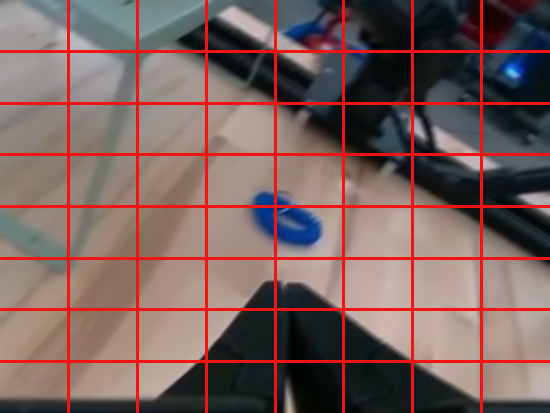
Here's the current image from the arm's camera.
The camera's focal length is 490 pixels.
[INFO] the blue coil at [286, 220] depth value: 389 mm
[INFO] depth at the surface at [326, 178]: 469 mm
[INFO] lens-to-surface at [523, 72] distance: 3489 mm
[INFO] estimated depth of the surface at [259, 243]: 363 mm
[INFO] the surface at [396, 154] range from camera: 516 mm
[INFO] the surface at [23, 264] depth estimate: 261 mm
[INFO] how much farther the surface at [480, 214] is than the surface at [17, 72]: 172 mm
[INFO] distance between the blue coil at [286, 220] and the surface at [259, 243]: 37 mm
